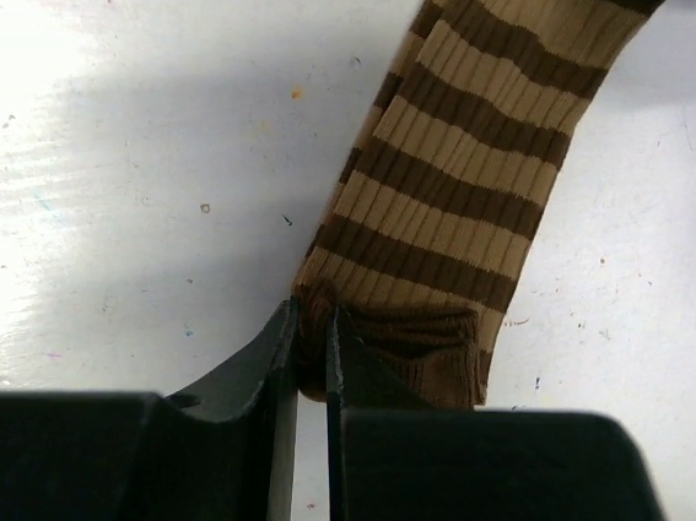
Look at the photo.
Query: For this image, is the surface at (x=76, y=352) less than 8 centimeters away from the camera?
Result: no
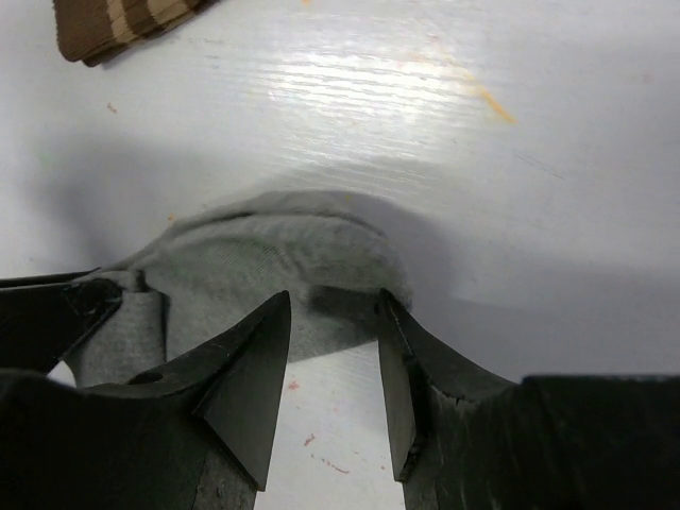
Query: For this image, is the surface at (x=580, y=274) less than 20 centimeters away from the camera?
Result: yes
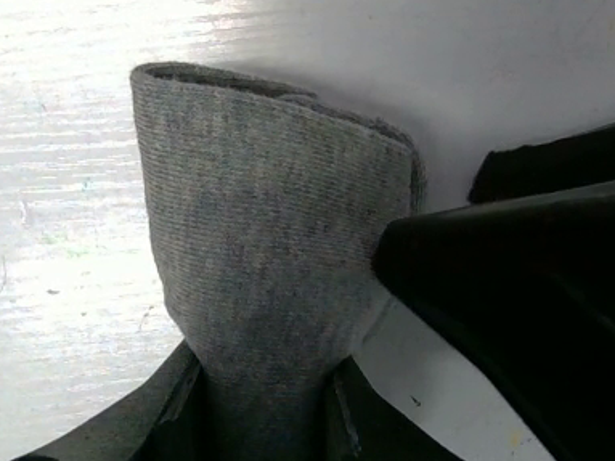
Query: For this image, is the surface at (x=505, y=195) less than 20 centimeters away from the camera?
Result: yes
